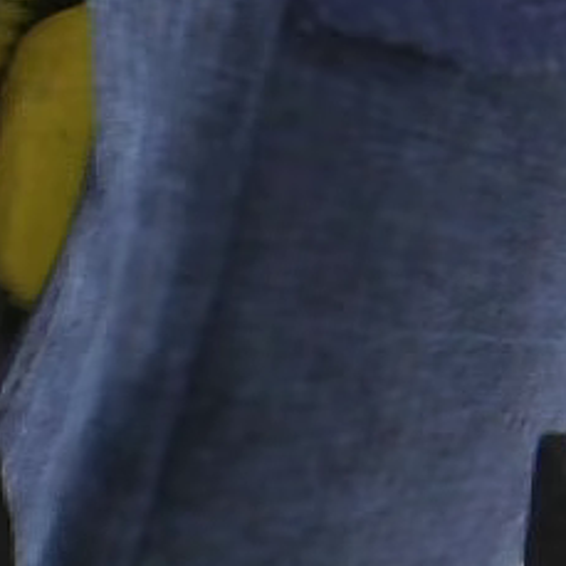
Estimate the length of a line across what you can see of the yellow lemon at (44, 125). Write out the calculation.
Real size ~ 5.7 cm
Endpoints: (2, 288), (76, 6)
Apparent size = sqrt((76 - 2)**2 + (288 - 6)**2) = 292 px
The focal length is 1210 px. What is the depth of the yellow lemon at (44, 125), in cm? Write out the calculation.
Distance = focal length * real size / apparent size = 1210 * 5.7 / 292 = 23.6 cm
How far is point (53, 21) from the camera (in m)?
0.23
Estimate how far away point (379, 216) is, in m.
0.13
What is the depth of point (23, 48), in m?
0.23
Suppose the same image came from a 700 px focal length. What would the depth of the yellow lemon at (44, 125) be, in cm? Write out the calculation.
Distance = focal length * real size / apparent size = 700 * 5.7 / 292 = 13.7 cm
